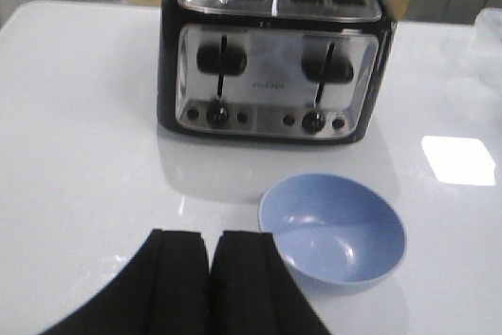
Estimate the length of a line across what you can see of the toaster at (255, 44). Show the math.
Physical size ≈ 24.5 cm
Edge pixels: (160, 40), (388, 51)
Size in pixels = sqrt((388 - 160)^2 + (51 - 40)^2) = 228 px
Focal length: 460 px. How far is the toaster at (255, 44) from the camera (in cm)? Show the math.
Depth = focal length * physical size / size in pixels = 460 * 24.5 / 228 = 49.4 cm
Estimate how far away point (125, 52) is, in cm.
75.0
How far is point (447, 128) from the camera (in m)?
0.642
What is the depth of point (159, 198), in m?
0.516
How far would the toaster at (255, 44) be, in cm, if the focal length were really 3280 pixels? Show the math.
Depth = focal length * physical size / size in pixels = 3280 * 24.5 / 228 = 352.5 cm
